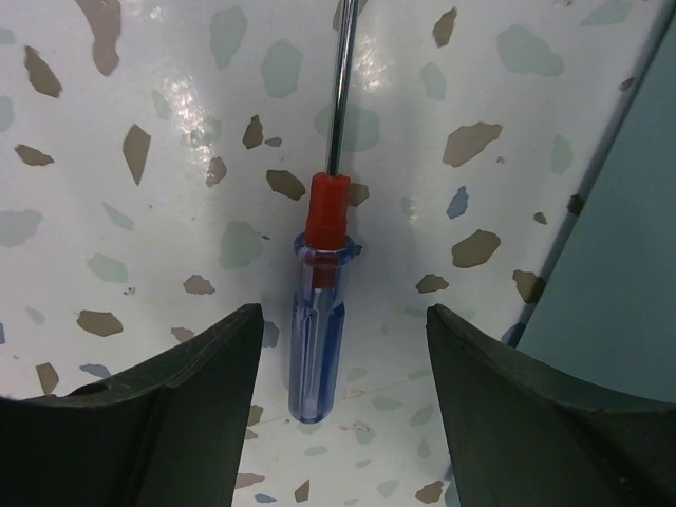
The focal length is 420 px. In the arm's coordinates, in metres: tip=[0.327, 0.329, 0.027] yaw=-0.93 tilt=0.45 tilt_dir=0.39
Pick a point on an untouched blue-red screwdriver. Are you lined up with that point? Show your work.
Untouched blue-red screwdriver: pixel (317, 336)
Going straight down, the gripper lands at: (342, 309)
Error right in the image ≈ -0.010 m
Error up in the image ≈ -0.008 m
Image right, in the arm's axes = (cos(yaw), sin(yaw)) = (cos(-0.93), sin(-0.93)) = (0.598, -0.802)
Image up, in the arm's axes = (-sin(yaw), cos(yaw)) = (0.802, 0.598)
Move = error right × image right + error up × image up = -0.010 × (0.598, -0.802) + (-0.008) × (0.802, 0.598) = (-0.012, 0.003) m
Target = tip + move = (0.327, 0.329) + (-0.012, 0.003) = (0.315, 0.332) m
Distance to move = √((-0.012)² + 0.003²) = 0.012 m
Lined up (within 0.02 m)? 0.012 < 0.02, so yes
